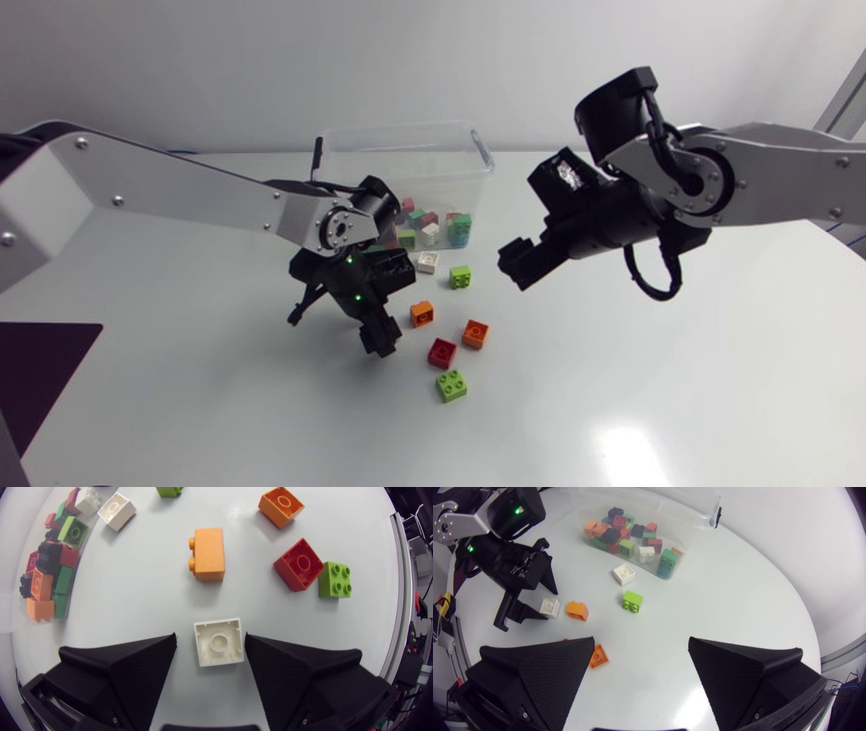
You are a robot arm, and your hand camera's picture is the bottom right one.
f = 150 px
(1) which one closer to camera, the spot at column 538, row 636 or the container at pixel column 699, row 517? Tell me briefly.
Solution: The container at pixel column 699, row 517.
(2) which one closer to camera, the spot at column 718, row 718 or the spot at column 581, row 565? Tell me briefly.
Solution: The spot at column 718, row 718.
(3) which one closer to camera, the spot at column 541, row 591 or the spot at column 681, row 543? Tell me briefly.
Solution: The spot at column 681, row 543.
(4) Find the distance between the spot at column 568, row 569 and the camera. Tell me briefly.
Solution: Roughly 31.6 cm.
